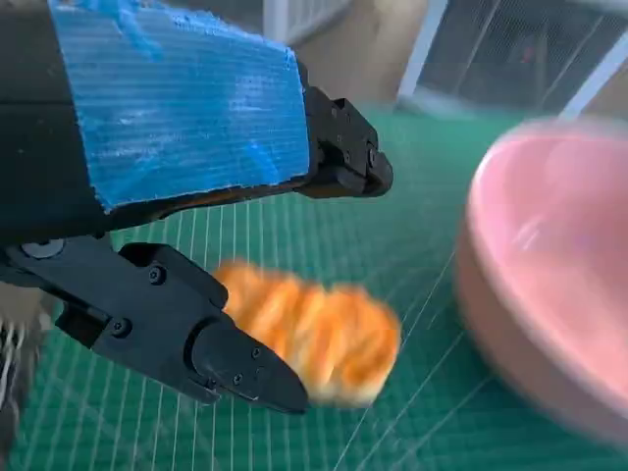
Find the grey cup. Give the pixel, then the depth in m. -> I can't answer that: there isn't a grey cup in the photo.
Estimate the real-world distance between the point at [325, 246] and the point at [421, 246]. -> 0.074 m.
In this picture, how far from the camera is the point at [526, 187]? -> 0.259 m.
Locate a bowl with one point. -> [550, 295]
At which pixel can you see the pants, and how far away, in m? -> I can't see the pants here.
